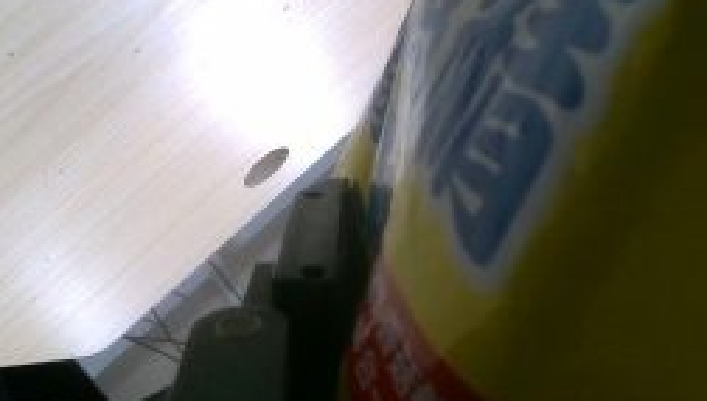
Estimate the camera's range to the yellow bag located at column 621, row 200. Give it in cm. Answer: 5.0cm.
Estimate the camera's range to point column 200, row 124. Give it in cm. Answer: 41.0cm.
So which is further, point column 158, row 326 or point column 63, row 74? Answer: Point column 158, row 326.
From this vantage point, how far off is point column 93, row 256 (cm)? Answer: 46.1cm.
How far away from the viewer does point column 228, row 332 sit (cm)? Answer: 7.8cm.
